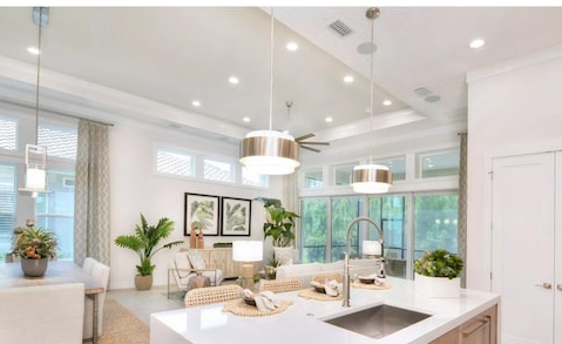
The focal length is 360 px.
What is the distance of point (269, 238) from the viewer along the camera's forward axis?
8901 millimetres

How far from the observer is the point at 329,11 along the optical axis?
3089 mm

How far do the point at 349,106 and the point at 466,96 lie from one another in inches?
76.6

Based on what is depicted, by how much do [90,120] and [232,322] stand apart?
19.0 ft

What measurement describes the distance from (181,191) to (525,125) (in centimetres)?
618

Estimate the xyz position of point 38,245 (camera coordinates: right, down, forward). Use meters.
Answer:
(-2.50, 0.76, 3.81)

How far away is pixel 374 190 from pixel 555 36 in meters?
2.39

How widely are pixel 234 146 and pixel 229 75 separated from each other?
3.39 metres

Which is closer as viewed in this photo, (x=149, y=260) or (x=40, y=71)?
(x=40, y=71)

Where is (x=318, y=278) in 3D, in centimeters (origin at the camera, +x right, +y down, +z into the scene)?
(30, 85, 282)

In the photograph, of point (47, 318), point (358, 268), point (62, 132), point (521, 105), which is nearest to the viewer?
point (47, 318)

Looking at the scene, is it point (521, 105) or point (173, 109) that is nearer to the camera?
point (521, 105)

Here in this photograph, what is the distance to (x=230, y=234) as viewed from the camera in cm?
825

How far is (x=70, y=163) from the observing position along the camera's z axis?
6279 mm

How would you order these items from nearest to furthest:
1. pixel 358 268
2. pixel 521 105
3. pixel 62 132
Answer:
1. pixel 521 105
2. pixel 358 268
3. pixel 62 132

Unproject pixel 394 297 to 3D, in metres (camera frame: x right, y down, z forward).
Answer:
(0.81, 0.89, 2.49)

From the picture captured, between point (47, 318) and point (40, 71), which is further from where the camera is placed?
point (40, 71)

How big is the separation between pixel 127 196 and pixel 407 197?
17.8ft

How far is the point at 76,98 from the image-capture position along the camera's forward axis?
577cm

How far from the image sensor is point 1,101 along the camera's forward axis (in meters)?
5.61

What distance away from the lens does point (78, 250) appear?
19.9 ft

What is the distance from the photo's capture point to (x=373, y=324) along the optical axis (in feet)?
7.62

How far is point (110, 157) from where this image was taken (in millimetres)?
6721
